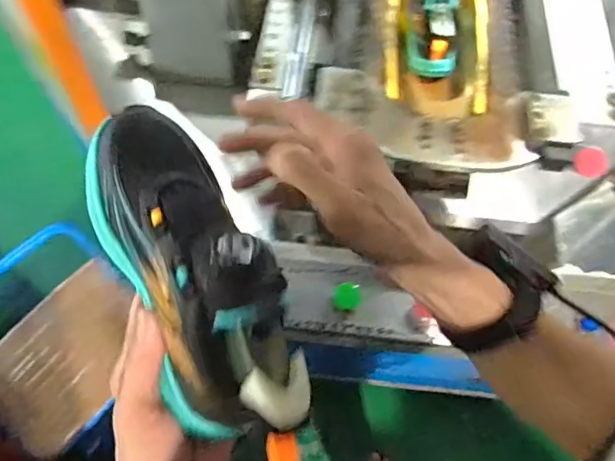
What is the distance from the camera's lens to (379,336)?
0.756m

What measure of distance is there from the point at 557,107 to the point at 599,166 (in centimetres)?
9.8

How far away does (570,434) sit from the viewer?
35.2cm

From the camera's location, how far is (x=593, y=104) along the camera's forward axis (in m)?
0.797

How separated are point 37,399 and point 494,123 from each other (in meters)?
0.958

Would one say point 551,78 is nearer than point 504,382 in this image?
No

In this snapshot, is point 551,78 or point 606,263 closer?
point 551,78

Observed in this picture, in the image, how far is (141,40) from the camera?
1.048 m

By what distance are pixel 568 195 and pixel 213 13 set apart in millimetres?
679

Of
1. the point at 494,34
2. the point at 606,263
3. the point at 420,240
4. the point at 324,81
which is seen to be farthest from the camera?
the point at 606,263

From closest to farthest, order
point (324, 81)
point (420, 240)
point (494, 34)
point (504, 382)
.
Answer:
point (420, 240) → point (504, 382) → point (324, 81) → point (494, 34)

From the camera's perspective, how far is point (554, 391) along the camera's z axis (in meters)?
0.348

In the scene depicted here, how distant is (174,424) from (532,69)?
0.712 m

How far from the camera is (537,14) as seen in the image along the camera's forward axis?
2.571 ft

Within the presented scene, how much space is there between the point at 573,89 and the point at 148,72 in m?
0.821

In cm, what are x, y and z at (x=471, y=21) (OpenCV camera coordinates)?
(28.3, -35.9, 88.9)

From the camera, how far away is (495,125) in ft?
2.393

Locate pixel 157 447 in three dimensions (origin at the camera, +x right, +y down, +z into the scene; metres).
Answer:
(-0.088, 0.127, 0.302)

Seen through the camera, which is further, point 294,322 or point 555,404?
point 294,322

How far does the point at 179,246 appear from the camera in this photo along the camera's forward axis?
0.918ft

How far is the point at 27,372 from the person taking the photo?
1015 millimetres

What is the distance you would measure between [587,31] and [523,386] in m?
0.734

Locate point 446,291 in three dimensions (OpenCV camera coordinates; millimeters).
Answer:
(90, 39, 334)
